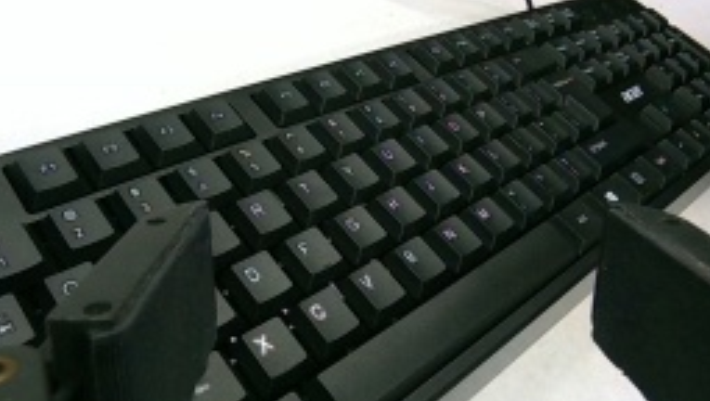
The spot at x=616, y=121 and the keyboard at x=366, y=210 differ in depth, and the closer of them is the keyboard at x=366, y=210.
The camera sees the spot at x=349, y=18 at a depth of 31.6 cm.
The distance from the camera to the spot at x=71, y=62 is 23.6 cm.
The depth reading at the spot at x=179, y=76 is 24.9 cm.
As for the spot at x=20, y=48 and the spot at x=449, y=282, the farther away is the spot at x=20, y=48.
